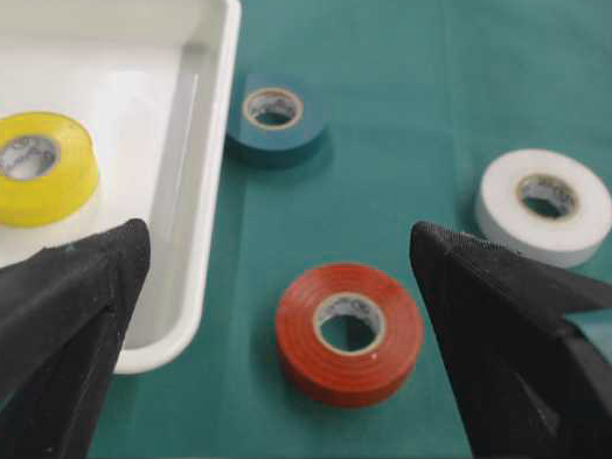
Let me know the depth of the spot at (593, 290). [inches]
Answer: 4.5 inches.
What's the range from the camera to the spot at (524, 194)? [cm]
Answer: 45.0 centimeters.
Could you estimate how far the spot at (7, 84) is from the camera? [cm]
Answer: 48.5 centimeters.
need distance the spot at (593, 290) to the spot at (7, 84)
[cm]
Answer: 45.6 centimeters.
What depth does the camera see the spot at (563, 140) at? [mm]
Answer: 493 millimeters.
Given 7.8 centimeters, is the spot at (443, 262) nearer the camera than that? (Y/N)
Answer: N.
